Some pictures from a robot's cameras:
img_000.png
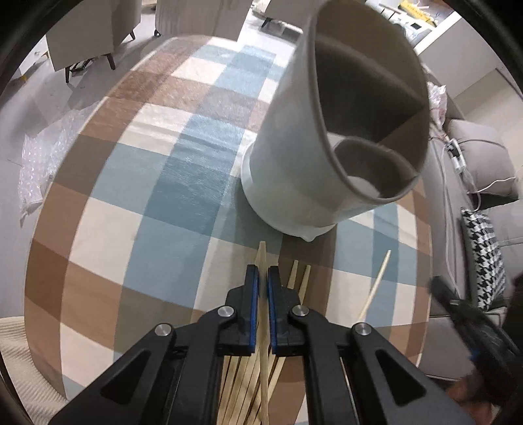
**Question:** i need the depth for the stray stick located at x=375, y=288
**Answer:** Looks like 212 mm.

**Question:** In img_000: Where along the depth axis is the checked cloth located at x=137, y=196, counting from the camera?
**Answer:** I'd estimate 152 mm.

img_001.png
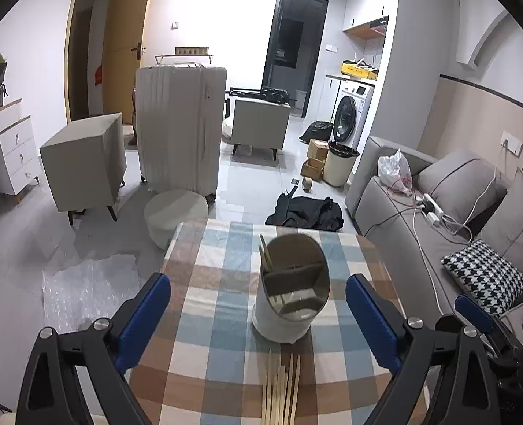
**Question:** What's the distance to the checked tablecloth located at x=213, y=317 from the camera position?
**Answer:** Close to 385 mm.

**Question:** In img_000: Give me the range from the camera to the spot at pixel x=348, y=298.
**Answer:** It's about 196 mm away.

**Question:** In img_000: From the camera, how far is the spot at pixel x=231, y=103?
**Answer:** 211 mm, roughly.

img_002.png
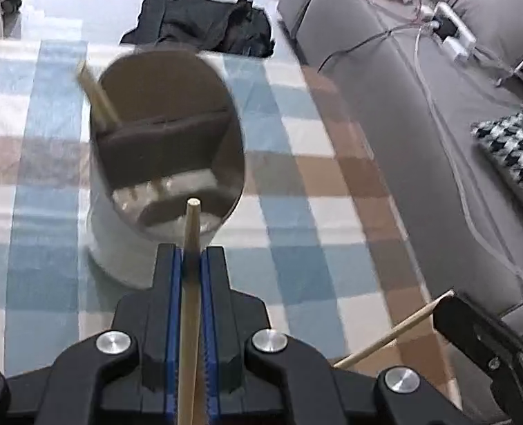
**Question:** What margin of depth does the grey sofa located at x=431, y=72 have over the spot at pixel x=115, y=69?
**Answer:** I'd say 558 mm.

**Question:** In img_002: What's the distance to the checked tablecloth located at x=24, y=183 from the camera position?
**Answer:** About 363 mm from the camera.

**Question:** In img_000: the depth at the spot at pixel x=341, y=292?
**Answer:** Close to 194 mm.

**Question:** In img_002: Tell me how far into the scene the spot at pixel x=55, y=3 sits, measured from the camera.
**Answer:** Estimated at 1013 mm.

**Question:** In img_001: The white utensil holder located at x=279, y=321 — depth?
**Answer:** The camera is 308 mm from the white utensil holder located at x=279, y=321.

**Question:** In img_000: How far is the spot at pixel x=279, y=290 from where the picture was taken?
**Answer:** 98 mm.

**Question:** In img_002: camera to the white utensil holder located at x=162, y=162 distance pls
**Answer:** I'd say 308 mm.

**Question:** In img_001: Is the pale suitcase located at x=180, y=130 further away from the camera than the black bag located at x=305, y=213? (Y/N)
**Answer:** N.

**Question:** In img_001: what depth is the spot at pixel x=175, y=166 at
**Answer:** I'd estimate 942 mm.

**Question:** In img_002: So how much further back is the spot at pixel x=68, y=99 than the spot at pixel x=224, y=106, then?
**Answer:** Close to 129 mm.

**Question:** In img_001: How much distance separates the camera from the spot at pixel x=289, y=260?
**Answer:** 342 mm.

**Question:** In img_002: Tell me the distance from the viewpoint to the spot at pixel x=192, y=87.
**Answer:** It's roughly 294 mm from the lens.

